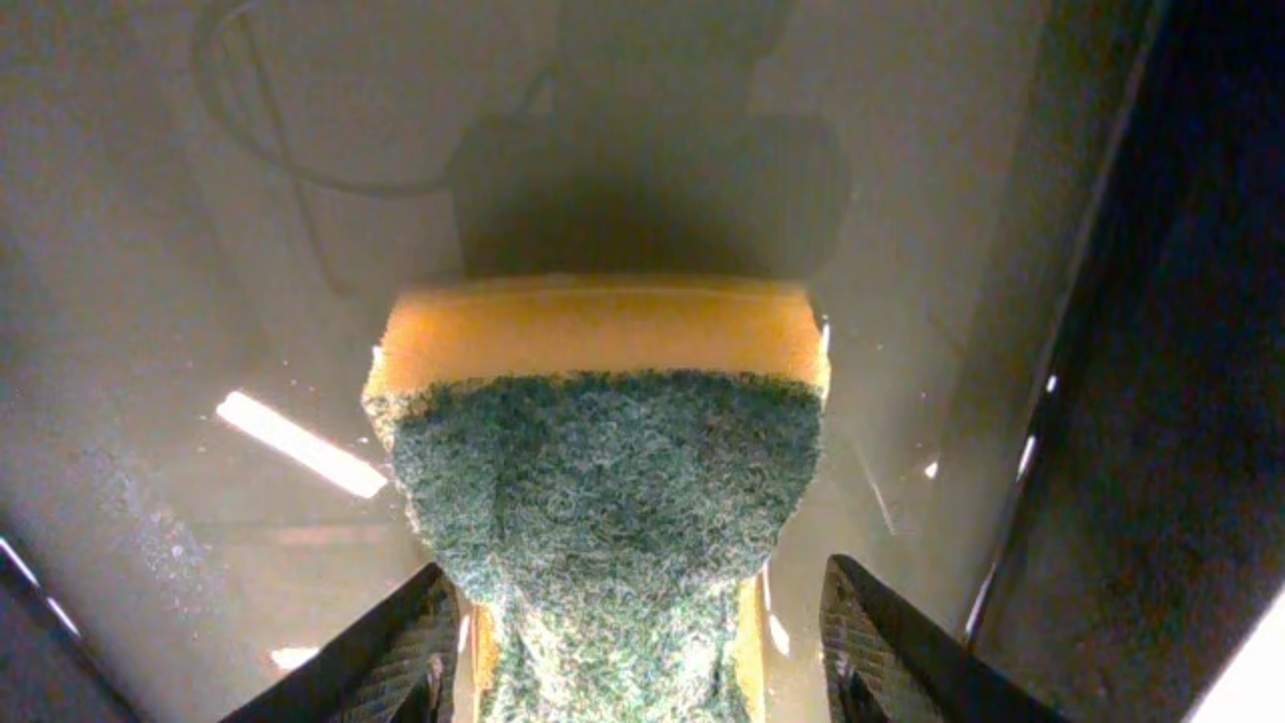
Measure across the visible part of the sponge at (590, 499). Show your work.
True size ≈ 4.9 cm
Edges: (408, 499), (798, 499)
Apparent size = 798 − 408 = 390 px
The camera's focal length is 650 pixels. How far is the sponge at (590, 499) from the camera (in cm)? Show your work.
Distance from the camera = focal length × true size / apparent size = 650 × 4.9 / 390 = 8.2 cm
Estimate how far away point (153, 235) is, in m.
0.087
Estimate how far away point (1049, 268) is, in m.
0.087
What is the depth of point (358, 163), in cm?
8.2
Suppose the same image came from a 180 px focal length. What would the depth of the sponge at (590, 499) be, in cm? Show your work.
Distance from the camera = focal length × true size / apparent size = 180 × 4.9 / 390 = 2.3 cm
